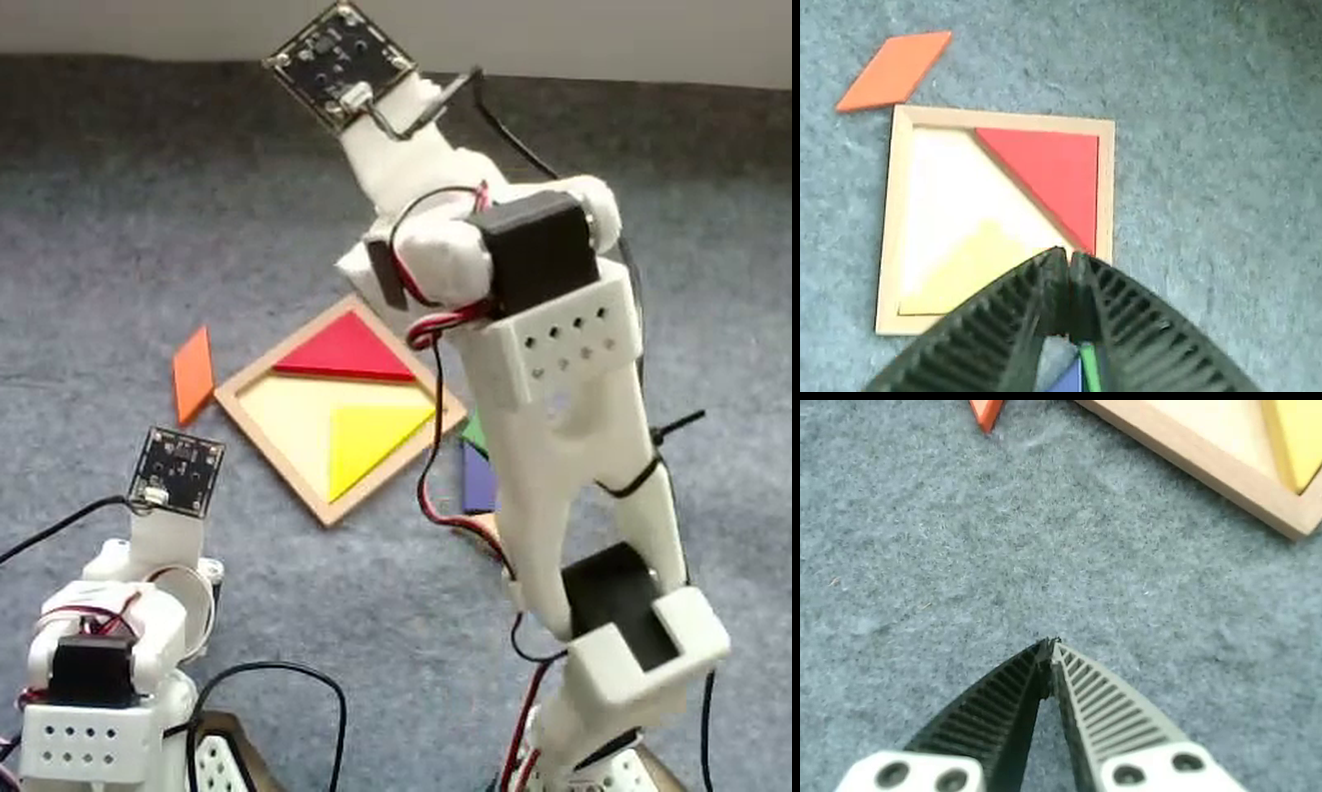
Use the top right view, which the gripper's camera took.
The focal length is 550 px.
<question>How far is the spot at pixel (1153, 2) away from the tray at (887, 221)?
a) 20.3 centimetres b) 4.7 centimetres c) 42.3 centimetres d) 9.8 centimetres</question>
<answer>a</answer>
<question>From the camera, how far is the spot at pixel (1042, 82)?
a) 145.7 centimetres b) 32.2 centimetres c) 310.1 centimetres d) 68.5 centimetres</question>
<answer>b</answer>
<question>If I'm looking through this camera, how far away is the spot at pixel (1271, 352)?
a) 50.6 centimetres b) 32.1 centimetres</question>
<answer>b</answer>
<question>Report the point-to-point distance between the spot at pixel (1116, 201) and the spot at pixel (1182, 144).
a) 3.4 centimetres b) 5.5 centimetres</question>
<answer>b</answer>
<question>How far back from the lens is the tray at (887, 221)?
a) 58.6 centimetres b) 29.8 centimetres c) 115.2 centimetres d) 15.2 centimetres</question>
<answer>b</answer>
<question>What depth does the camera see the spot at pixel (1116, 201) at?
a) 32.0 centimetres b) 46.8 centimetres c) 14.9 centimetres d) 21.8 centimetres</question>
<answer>a</answer>
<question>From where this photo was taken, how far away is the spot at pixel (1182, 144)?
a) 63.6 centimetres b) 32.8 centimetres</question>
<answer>b</answer>
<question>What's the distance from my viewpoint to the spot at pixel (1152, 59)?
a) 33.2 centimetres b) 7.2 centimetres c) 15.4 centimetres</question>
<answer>a</answer>
